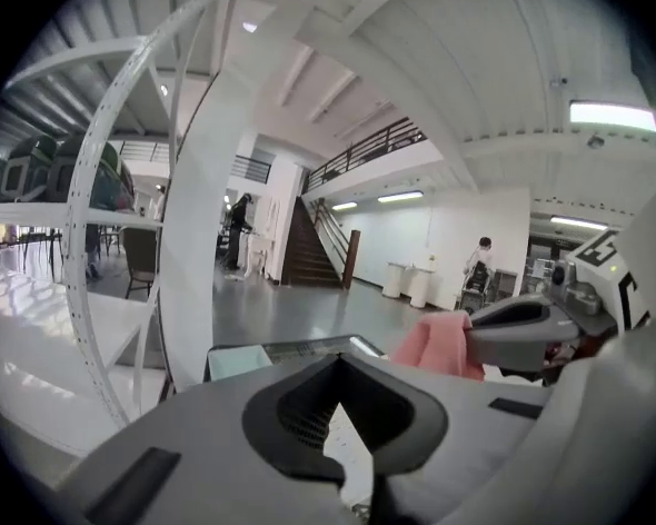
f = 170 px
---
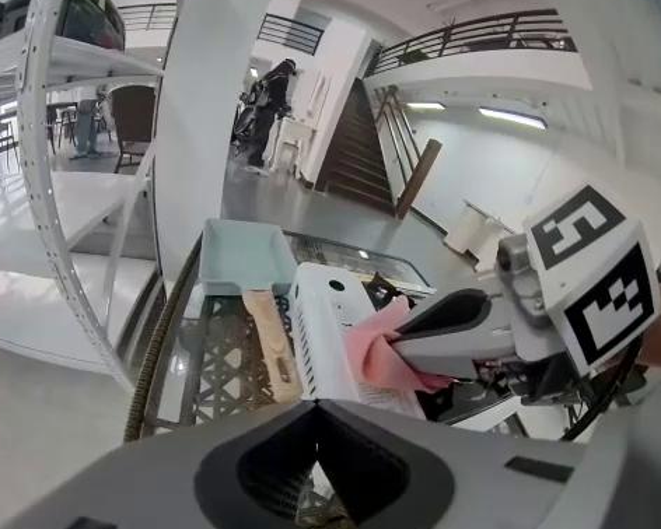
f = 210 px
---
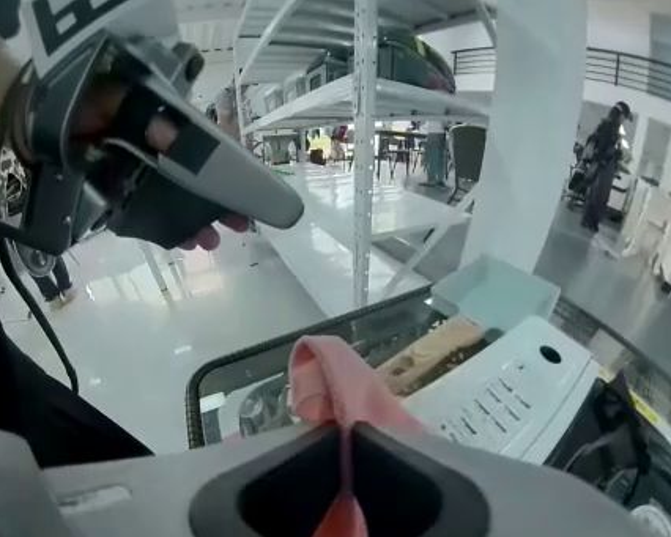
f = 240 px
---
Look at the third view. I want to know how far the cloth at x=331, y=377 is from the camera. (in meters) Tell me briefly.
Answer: It's roughly 0.11 m from the lens.
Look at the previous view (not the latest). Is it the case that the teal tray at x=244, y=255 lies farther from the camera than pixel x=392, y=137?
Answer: no
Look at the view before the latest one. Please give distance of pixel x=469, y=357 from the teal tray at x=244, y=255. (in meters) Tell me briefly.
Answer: approx 0.40 m
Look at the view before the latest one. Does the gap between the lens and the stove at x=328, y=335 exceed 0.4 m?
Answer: no
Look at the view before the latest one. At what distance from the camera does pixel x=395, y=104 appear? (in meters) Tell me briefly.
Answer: It's 3.66 m away.
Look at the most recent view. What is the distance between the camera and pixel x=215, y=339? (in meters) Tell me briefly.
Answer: Estimated at 1.23 m.
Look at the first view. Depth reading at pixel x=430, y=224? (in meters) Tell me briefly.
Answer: Its depth is about 3.12 m.
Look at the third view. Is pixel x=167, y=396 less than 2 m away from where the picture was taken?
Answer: yes
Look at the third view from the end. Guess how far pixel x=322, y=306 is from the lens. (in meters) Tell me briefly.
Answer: Roughly 2.33 m.
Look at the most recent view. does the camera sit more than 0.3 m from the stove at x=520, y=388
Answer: no
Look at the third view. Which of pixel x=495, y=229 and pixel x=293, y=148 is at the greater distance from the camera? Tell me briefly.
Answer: Pixel x=293, y=148 is deeper.
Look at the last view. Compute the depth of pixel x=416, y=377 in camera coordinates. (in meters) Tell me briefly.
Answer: I'd estimate 0.18 m.
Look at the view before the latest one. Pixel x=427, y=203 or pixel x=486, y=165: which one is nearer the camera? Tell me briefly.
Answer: Pixel x=486, y=165 is in front.
